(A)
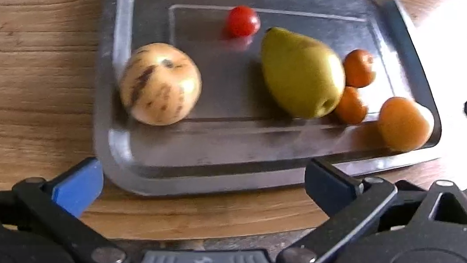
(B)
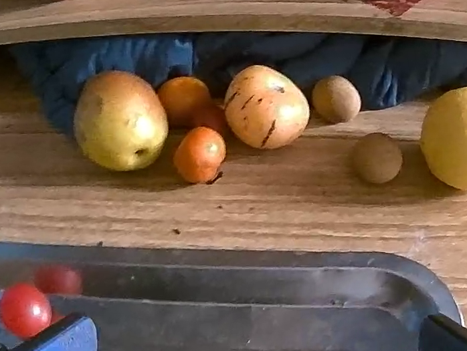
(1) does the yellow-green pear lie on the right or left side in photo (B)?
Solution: Left
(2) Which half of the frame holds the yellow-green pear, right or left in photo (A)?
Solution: Right
